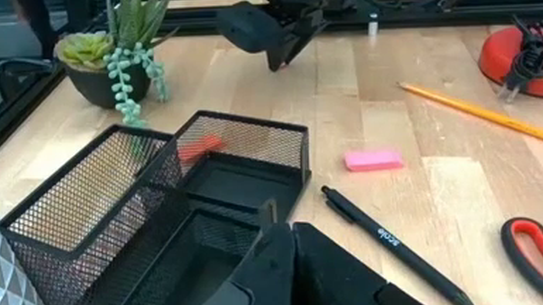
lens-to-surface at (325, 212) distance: 0.365 m
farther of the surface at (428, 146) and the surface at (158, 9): The surface at (158, 9)
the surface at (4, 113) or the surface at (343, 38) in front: The surface at (4, 113)
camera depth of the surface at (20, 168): 0.433 m
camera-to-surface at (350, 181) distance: 0.395 m
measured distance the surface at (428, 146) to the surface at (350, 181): 0.088 m
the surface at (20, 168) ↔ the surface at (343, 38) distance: 0.438 m
